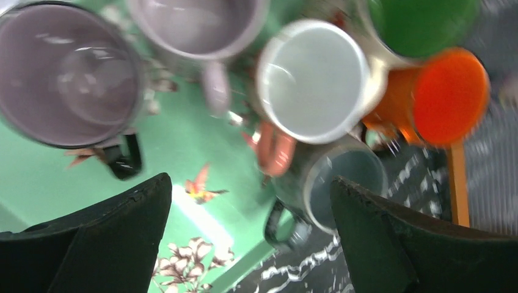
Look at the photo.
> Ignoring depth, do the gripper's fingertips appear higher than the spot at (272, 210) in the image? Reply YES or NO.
YES
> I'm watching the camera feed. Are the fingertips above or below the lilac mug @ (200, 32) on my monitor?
below
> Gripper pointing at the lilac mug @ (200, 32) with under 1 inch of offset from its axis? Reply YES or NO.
NO
